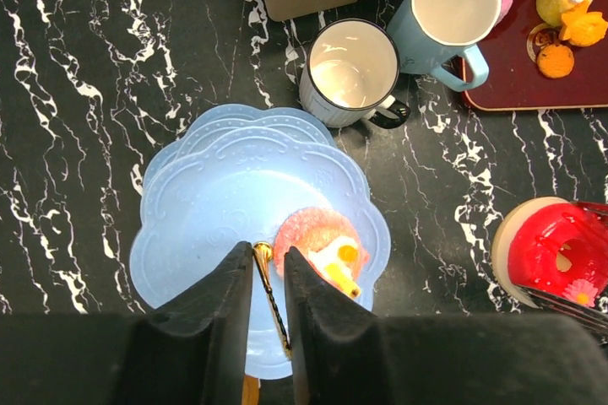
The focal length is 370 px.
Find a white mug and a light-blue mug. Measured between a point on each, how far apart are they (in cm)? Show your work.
White mug: pixel (350, 75), depth ≈ 34.5 cm
Light-blue mug: pixel (437, 29), depth ≈ 33.0 cm
Offset in the image plane ≈ 8.5 cm
Depth offset = 34.5 − 33.0 = 1.5 cm
Total distance = √(offset in the image plane² + depth offset²) = √(8.5² + 1.5²) = 8.6 cm
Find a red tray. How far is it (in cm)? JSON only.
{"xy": [601, 82], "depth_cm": 44.4}
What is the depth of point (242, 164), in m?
0.236
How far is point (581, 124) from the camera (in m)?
0.448
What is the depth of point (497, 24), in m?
0.440
